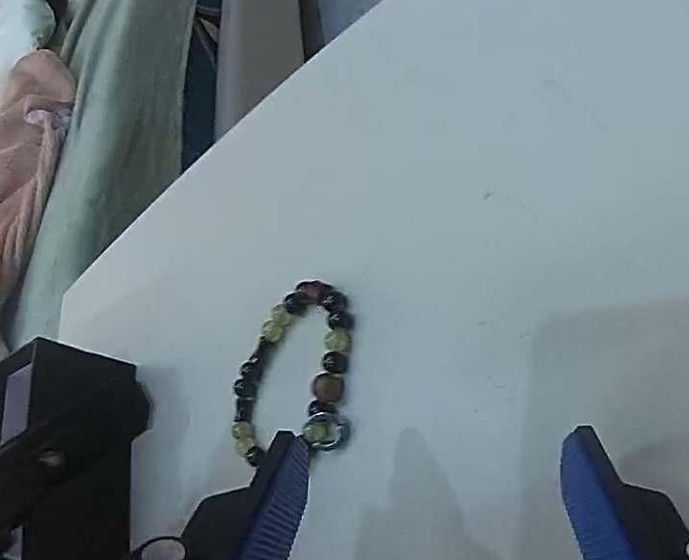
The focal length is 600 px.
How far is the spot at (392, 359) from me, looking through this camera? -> 7.3 in or so.
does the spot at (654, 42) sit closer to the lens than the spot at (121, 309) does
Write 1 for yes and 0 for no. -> 1
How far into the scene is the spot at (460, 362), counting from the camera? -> That's 6.5 in.
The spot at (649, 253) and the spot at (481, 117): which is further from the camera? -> I'd go with the spot at (481, 117).
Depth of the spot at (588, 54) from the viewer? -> Estimated at 6.4 in.
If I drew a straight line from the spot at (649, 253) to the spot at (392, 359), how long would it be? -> About 3.4 in, straight-line.
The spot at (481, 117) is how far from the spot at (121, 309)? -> Around 9.7 in, point to point.
